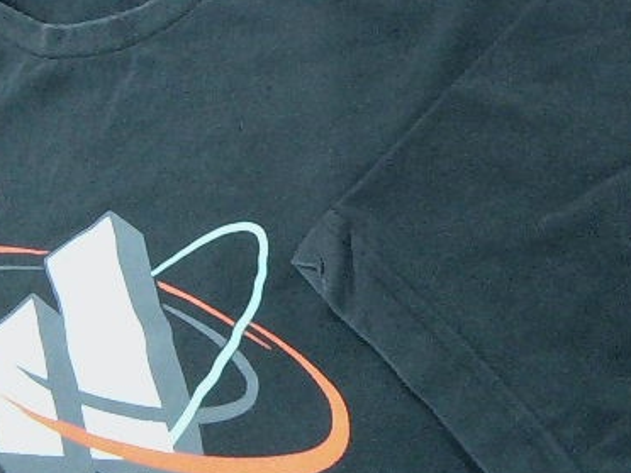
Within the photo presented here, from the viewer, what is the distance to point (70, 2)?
381mm

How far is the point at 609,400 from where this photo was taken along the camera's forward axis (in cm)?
22.0

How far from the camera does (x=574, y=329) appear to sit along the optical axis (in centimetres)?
23.5

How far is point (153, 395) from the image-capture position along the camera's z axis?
0.315 meters

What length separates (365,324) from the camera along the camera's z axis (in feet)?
0.916

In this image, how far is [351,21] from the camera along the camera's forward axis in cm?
31.1

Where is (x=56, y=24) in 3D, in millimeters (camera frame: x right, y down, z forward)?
(-125, -103, 383)

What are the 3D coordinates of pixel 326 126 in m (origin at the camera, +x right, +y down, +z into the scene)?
(0.004, -0.043, 0.306)

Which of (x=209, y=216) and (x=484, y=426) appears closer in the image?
(x=484, y=426)

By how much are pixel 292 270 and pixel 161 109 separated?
0.328 ft

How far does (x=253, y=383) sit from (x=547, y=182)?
13.0 cm

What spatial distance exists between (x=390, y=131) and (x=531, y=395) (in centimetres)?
11.0

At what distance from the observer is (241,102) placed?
0.326 meters

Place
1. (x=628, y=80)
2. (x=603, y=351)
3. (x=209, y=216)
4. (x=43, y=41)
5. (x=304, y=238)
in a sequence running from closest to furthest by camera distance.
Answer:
(x=603, y=351) < (x=628, y=80) < (x=304, y=238) < (x=209, y=216) < (x=43, y=41)

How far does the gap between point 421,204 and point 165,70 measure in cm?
13.9

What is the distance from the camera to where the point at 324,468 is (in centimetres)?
27.7

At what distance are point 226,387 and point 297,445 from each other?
3.7 cm

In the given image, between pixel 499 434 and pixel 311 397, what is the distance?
0.073m

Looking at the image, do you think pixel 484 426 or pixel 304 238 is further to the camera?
pixel 304 238

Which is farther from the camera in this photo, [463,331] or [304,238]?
[304,238]

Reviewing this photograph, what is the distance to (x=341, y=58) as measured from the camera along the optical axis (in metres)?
0.309

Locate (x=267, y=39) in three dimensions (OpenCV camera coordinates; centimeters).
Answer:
(-2.0, -8.3, 32.7)

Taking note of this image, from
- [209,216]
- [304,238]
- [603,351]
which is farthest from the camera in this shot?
[209,216]
